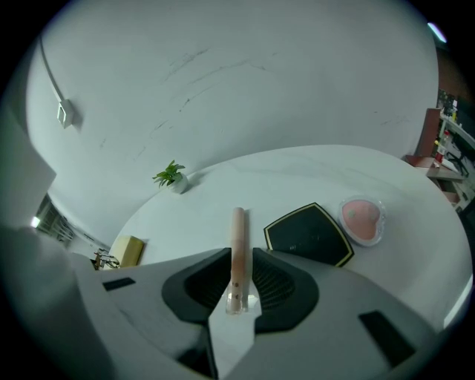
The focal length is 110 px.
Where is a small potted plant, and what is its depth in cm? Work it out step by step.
Pixel: (177, 181)
Edge pixels: (165, 169), (183, 191)
Size in pixels = √((183 - 165)² + (191 - 169)²) = 28 px
True size ≈ 7.2 cm
Distance from the camera = focal length · true size / size in pixels = 110 · 7.2 / 28 = 28.3 cm
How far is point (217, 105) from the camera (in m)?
0.22
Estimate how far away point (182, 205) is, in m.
0.26
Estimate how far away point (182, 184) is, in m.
0.28
